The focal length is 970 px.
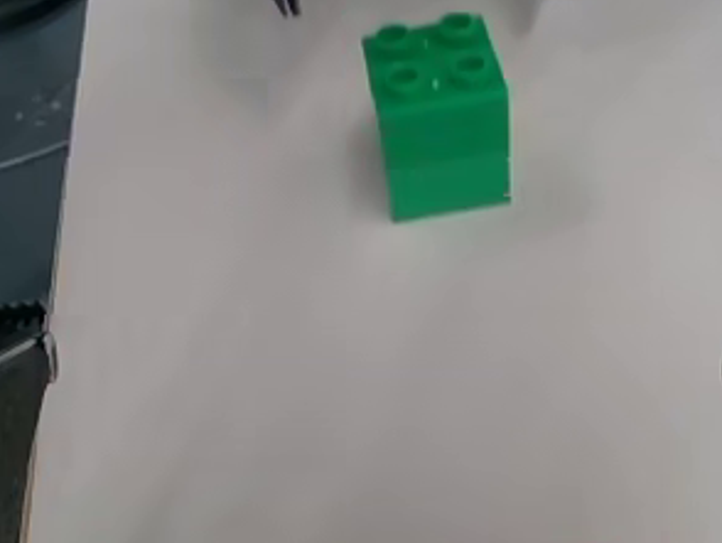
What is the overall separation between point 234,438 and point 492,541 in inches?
2.34

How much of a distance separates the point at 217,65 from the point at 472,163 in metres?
0.102

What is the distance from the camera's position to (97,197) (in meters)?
0.265

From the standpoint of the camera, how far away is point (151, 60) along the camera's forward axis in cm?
30.1

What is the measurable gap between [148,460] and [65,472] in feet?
0.061

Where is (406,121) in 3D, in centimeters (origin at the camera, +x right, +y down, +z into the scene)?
(1.0, -3.4, 21.8)

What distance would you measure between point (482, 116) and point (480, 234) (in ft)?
0.103

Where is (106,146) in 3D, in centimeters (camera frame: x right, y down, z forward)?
(-7.3, -3.6, 27.9)

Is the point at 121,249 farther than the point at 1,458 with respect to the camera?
Yes

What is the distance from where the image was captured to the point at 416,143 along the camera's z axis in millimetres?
223

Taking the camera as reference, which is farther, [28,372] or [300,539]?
[300,539]

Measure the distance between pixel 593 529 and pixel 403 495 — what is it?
0.121 feet

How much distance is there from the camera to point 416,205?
9.39 inches

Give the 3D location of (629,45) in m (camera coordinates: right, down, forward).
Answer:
(0.074, -0.063, 0.272)

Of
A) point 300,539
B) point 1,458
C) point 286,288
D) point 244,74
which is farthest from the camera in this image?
point 244,74

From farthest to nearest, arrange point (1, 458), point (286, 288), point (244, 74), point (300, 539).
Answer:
point (244, 74) > point (286, 288) > point (300, 539) > point (1, 458)

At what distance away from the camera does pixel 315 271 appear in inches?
9.33

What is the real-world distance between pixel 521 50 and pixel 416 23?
1.33 inches

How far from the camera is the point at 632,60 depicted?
0.268m

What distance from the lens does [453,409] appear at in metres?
0.206

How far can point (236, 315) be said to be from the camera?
23.1 centimetres

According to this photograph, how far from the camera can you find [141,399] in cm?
21.9

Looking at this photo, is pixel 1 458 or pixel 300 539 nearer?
pixel 1 458
